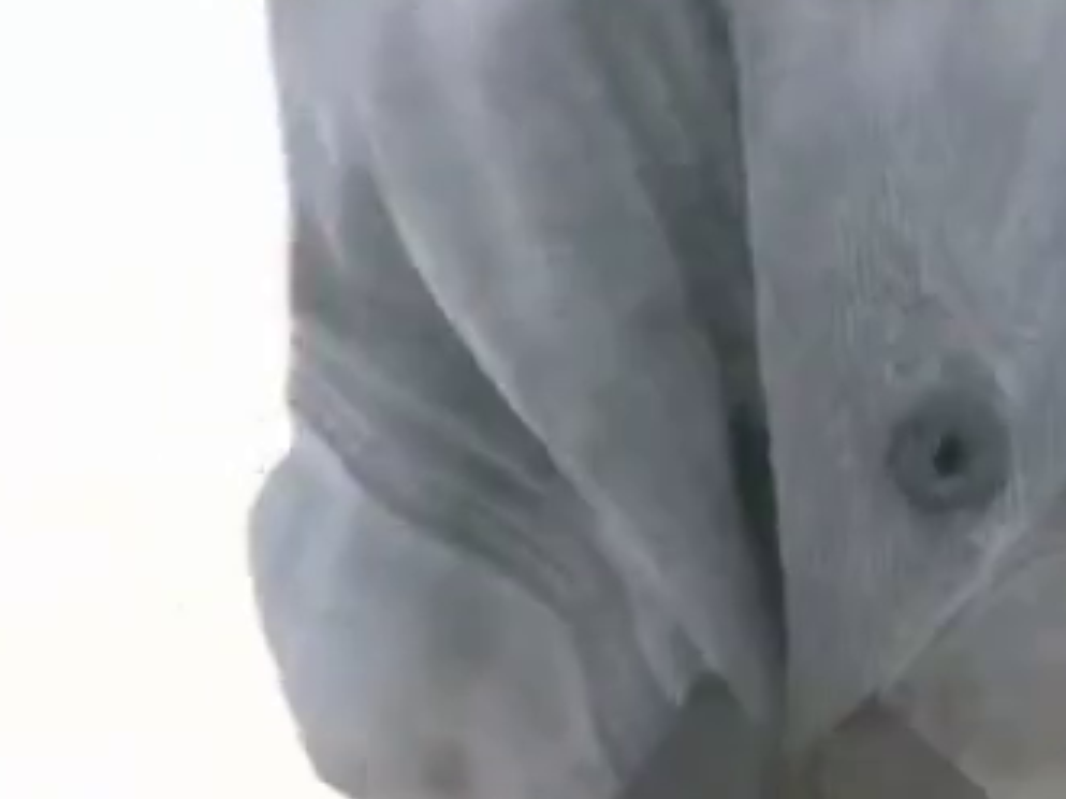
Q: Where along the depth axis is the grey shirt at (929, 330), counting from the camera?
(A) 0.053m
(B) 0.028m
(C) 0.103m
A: (C) 0.103m
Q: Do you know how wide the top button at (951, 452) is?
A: 0.012m
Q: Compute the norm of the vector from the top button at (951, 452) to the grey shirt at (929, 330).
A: 0.012m
